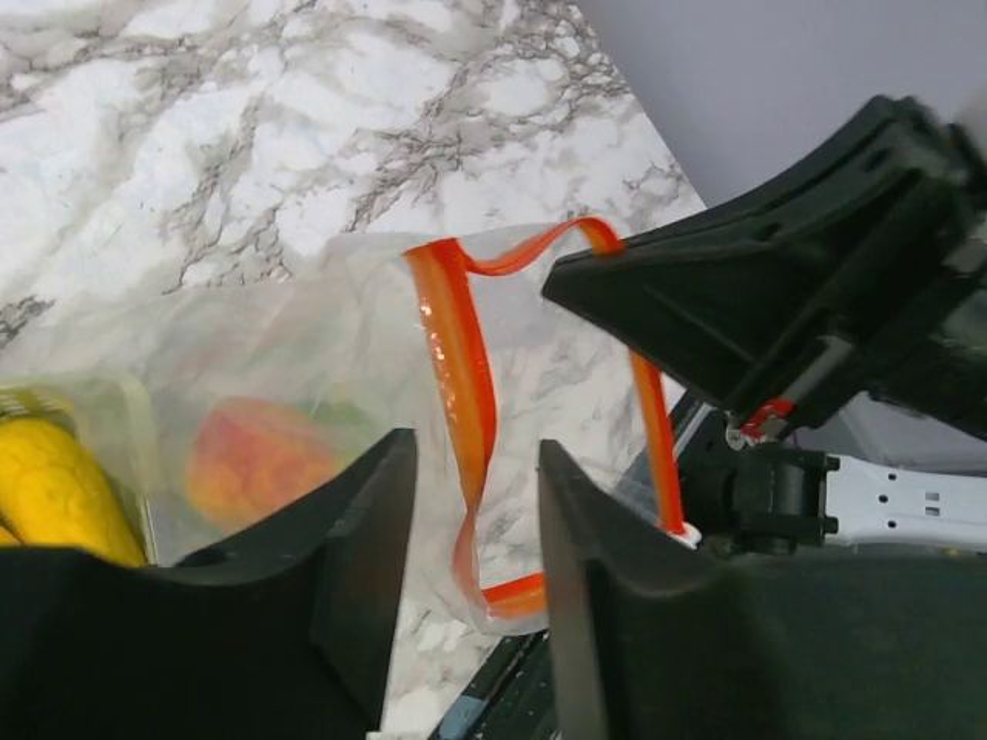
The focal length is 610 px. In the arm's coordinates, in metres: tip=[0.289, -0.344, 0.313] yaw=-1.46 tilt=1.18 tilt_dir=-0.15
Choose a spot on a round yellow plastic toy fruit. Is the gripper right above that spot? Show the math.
Round yellow plastic toy fruit: pixel (56, 497)
Where the gripper would land: (258, 494)
Error right in the picture: about -0.105 m
Error up in the picture: about -0.005 m
Picture right, in the arm's axes = (cos(yaw), sin(yaw)) = (cos(-1.46), sin(-1.46)) = (0.111, -0.994)
Picture up, in the arm's axes = (-sin(yaw), cos(yaw)) = (0.994, 0.111)
Move = error right * picture right + error up * picture up = -0.105 * (0.111, -0.994) + (-0.005) * (0.994, 0.111) = (-0.017, 0.104) m
New position = tip + move = (0.289, -0.344) + (-0.017, 0.104) = (0.272, -0.240) m
Distance to move = sqrt((-0.017)^2 + 0.104^2) = 0.105 m
Lined up (within 0.02 m)? 0.105 >= 0.02, so no
